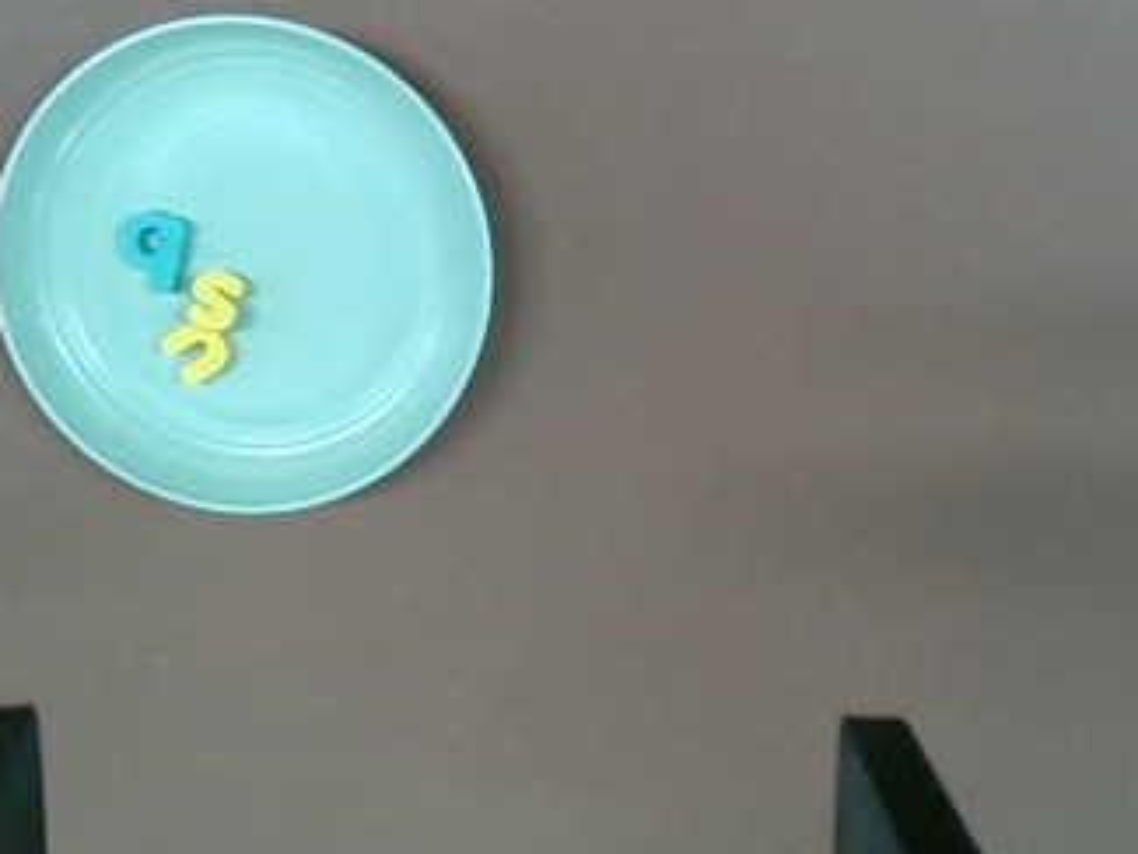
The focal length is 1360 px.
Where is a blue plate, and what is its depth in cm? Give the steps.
Position in the image: (316, 180)
Opposite edges: (241, 19), (241, 509)
Apparent size = 509 − 19 = 490 px
Actual size ≈ 19.8 cm
Depth = focal length × actual size / apparent size = 1360 × 19.8 / 490 = 55.0 cm
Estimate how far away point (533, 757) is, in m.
0.592
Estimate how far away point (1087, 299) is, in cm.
55.0
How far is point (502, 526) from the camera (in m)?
0.573
